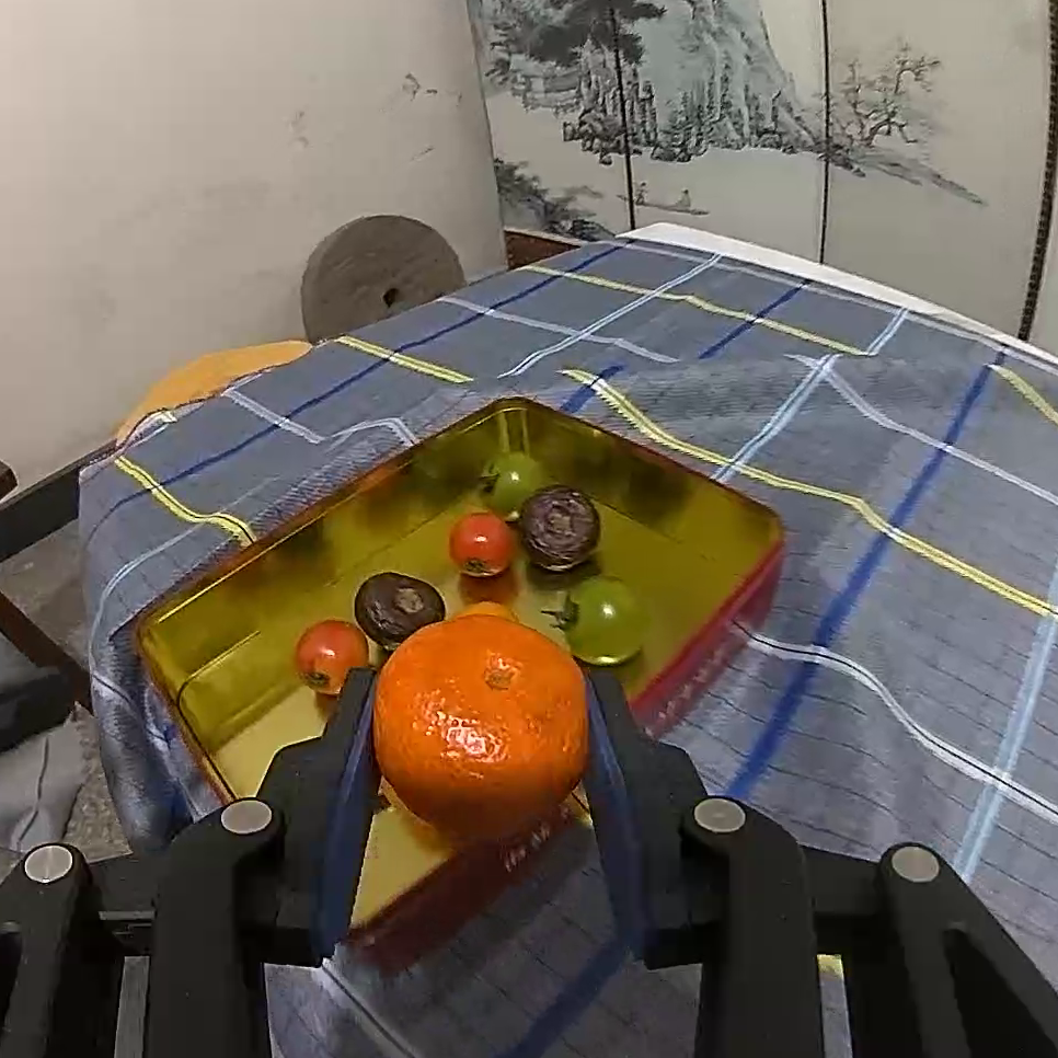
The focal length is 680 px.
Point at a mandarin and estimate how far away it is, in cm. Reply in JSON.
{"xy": [480, 728], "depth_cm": 10.0}
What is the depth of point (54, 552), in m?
1.465
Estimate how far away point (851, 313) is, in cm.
51.4
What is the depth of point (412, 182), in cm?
168.0
